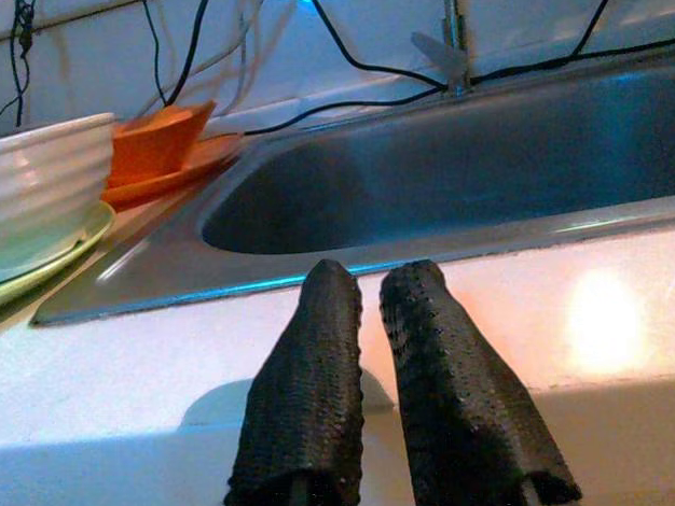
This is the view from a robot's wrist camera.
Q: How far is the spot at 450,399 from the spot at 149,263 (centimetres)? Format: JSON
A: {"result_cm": 20.0}
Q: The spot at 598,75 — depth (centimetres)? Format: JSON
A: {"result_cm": 44.7}
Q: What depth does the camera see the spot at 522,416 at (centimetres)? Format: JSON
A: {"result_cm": 6.1}
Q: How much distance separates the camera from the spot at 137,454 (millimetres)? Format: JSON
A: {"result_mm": 121}
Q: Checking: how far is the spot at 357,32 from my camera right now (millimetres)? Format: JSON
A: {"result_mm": 523}
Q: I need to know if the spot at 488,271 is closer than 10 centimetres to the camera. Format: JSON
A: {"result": false}
